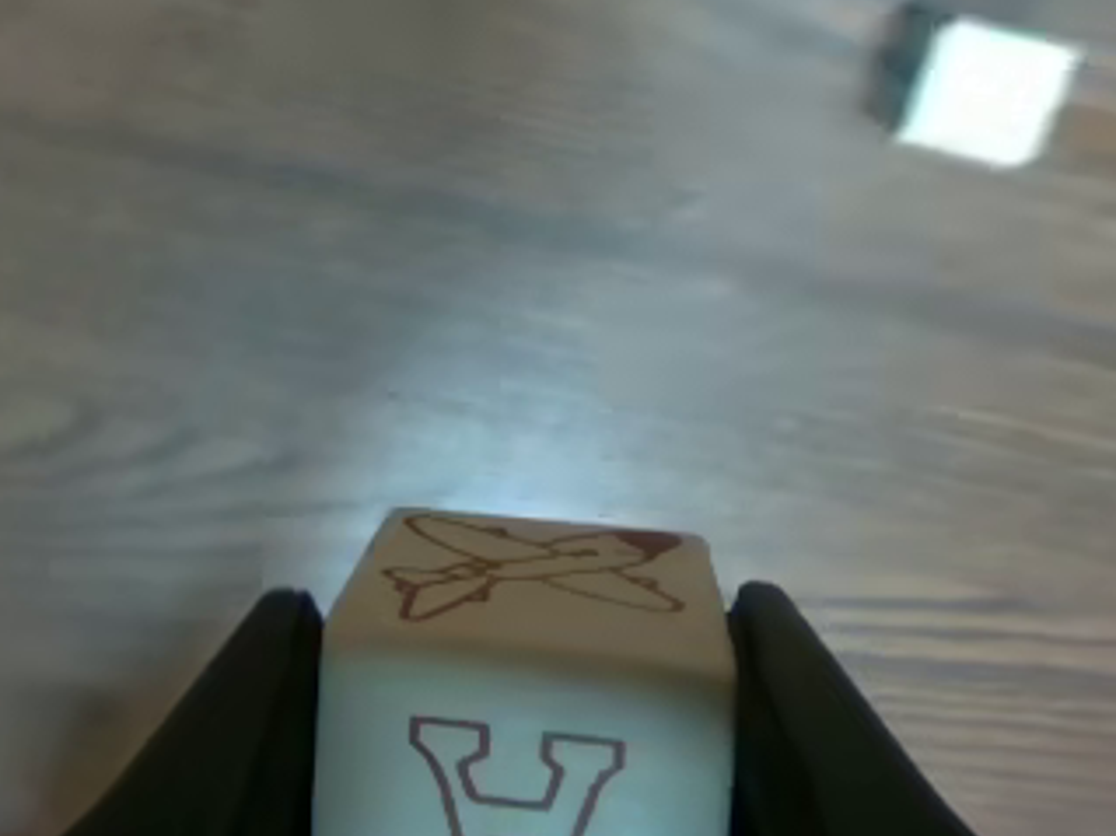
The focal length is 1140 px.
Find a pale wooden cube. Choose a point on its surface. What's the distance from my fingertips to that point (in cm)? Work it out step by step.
Where the fingertips would meet: at (478, 656), depth ≈ 9.5 cm
Pale wooden cube: at (530, 655), depth ≈ 8.0 cm
Forward = object depth - fingertip depth = 8.0 - 9.5 = -1.5 cm
Right of the fingertips ≈ 0.4 cm
Down from the fingertips ≈ -0.5 cm
Total distance = sqrt(forward^2 + right^2 + down^2) = sqrt((-1.5)^2 + 0.4^2 + (-0.5)^2) = 1.6 cm
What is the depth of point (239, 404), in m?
0.338
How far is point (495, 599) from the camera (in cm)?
8.7
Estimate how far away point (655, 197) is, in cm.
31.0
